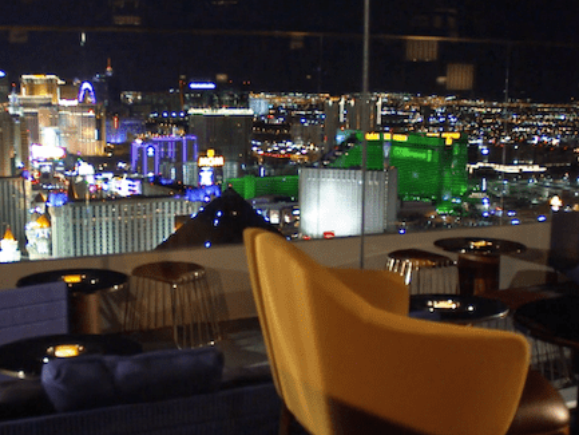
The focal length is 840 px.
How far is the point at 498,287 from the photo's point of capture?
6177mm

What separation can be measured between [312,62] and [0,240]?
2.61 metres

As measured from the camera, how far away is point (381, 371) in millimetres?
2159

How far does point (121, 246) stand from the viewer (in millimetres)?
6080

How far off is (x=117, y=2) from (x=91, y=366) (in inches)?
172

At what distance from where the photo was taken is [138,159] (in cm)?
652

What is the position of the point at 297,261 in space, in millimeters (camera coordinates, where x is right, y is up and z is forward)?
(22, -118, 2254)

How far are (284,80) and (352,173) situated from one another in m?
0.97

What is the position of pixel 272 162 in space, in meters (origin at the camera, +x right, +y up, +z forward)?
(-0.13, 0.42, 6.53)

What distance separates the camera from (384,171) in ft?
20.8

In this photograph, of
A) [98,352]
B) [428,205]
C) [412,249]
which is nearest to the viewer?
[98,352]

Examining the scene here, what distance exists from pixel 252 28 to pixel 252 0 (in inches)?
11.2

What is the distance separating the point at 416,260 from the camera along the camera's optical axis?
18.3 feet

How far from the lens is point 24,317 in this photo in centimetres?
405

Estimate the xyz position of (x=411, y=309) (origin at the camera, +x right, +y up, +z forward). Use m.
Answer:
(0.54, -0.41, 3.74)

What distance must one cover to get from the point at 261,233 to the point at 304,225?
3.96 m

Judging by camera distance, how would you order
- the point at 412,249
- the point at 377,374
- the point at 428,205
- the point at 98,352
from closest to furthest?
the point at 377,374 < the point at 98,352 < the point at 412,249 < the point at 428,205

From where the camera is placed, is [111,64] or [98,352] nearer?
[98,352]

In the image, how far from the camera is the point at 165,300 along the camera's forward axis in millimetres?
5869

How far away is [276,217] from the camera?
21.7ft

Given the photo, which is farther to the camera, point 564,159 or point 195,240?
point 564,159

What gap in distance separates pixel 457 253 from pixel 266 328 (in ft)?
11.3

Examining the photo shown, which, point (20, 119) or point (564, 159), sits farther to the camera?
point (564, 159)
